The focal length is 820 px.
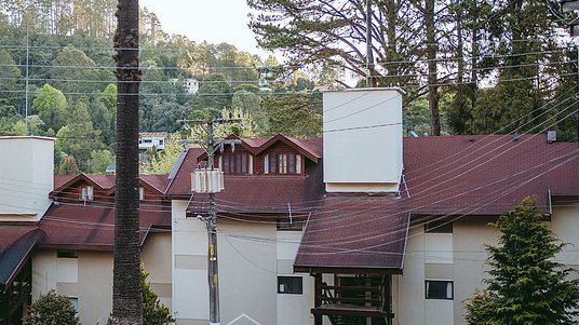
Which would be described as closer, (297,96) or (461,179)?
(461,179)

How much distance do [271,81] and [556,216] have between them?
60.2ft

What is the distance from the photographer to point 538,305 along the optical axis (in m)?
20.5

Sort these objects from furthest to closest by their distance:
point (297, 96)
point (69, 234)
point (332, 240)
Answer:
point (297, 96)
point (69, 234)
point (332, 240)

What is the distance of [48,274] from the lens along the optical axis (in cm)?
3676

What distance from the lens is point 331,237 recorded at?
30.9 m

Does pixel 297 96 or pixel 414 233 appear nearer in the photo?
pixel 414 233

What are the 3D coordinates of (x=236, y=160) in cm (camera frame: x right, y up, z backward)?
(-232, 9, -3555)

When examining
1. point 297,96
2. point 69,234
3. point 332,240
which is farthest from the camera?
point 297,96

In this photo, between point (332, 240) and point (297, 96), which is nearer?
point (332, 240)

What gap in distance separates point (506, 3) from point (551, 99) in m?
5.76

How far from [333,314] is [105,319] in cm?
1152

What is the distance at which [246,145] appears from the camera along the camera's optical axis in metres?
34.8

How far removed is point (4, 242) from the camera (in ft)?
119

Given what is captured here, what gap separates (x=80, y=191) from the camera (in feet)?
125

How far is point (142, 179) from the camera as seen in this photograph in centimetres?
3644

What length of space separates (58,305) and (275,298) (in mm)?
9222

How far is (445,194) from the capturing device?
3199cm

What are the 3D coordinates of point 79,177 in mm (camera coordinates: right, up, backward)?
(-9684, -699, -37487)

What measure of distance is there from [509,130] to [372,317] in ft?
41.7

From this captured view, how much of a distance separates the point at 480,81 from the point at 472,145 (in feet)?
24.3

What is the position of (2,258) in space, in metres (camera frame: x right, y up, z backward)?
(-12.46, -4.18, -35.16)

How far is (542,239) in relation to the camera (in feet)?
70.1
